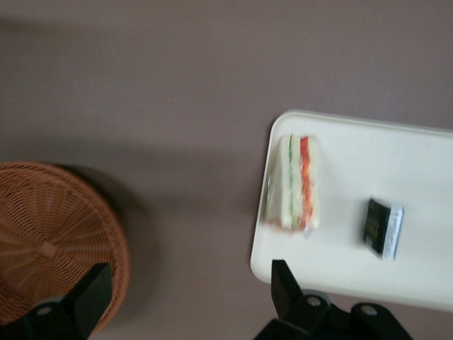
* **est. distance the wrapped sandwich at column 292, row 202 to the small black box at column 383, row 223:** 0.127 meters.
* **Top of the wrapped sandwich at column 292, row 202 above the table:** 0.053 meters.
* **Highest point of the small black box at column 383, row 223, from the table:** 0.063 meters.
